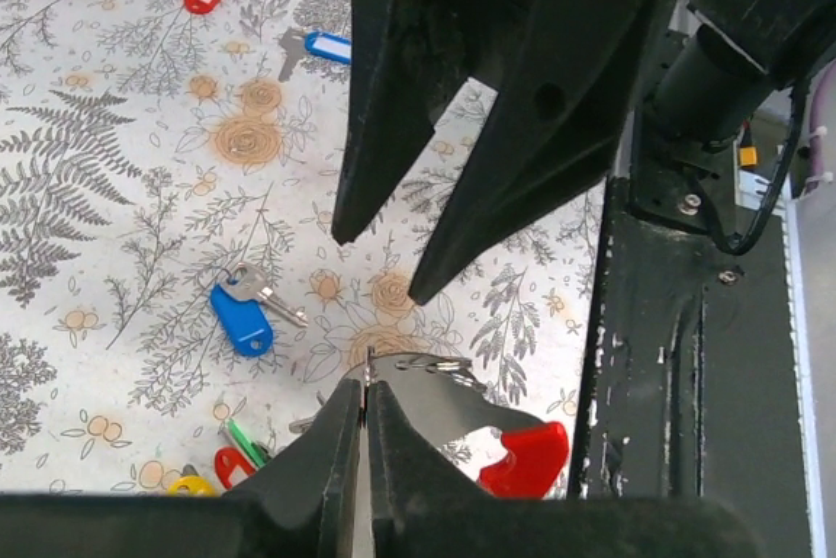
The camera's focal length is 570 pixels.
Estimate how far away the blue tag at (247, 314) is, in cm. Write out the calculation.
True span ~ 2.1 cm
Edge pixels: (225, 327), (261, 308)
Span in the image = sqrt((261 - 225)**2 + (327 - 308)**2) = 41 px
Distance from the camera = focal length * true span / span in the image = 570 * 2.1 / 41 = 29.2 cm
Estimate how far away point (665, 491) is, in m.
0.288
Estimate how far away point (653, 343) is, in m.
0.327
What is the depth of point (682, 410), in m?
0.309
